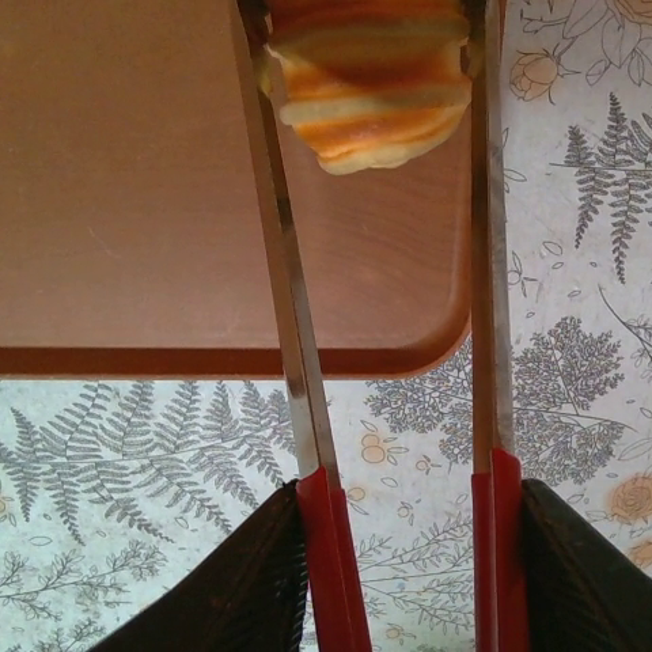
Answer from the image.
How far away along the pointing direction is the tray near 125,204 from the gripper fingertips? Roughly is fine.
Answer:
The axial distance from the jaws to the tray near 125,204 is 13 centimeters.
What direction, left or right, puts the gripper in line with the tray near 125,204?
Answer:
Aligning the TCP with the tray near 125,204 requires a shift to the left.
